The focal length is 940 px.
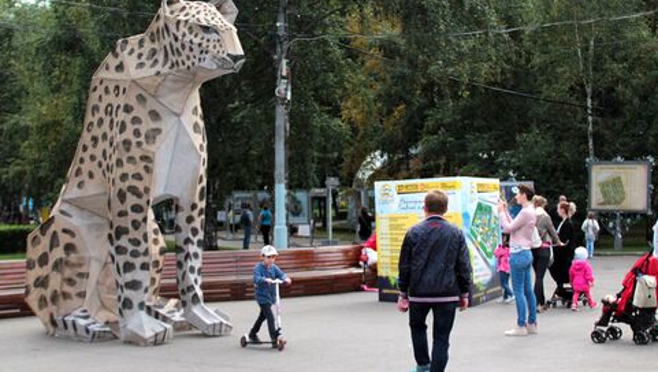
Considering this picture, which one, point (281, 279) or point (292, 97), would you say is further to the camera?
point (292, 97)

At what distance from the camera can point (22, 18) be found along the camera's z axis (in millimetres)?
48245

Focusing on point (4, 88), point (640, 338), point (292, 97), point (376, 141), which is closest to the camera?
point (640, 338)

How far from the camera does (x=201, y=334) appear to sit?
12328mm

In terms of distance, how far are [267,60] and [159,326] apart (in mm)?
17018

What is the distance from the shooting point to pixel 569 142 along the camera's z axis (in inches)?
1272

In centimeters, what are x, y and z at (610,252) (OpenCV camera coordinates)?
(877, 206, 2922)

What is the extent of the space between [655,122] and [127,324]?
77.1ft

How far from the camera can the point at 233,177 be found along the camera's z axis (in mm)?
30853

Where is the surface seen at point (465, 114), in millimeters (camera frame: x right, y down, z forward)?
(5262, -2762, 36278)

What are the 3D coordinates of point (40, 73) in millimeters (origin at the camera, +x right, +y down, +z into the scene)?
(-10486, -4100, 34599)

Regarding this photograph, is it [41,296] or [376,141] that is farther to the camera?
[376,141]

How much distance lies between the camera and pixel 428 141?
36825 millimetres

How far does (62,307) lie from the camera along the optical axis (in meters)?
12.4

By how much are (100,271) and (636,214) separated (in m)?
22.6

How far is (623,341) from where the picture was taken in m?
10.7

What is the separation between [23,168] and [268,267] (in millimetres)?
34402

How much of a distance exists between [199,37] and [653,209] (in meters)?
25.5

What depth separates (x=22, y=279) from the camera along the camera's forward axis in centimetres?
1541

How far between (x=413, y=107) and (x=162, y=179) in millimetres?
28505

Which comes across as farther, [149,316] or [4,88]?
[4,88]

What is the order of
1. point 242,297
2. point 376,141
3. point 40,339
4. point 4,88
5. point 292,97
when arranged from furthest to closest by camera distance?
1. point 4,88
2. point 376,141
3. point 292,97
4. point 242,297
5. point 40,339

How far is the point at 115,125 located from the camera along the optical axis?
39.5 feet
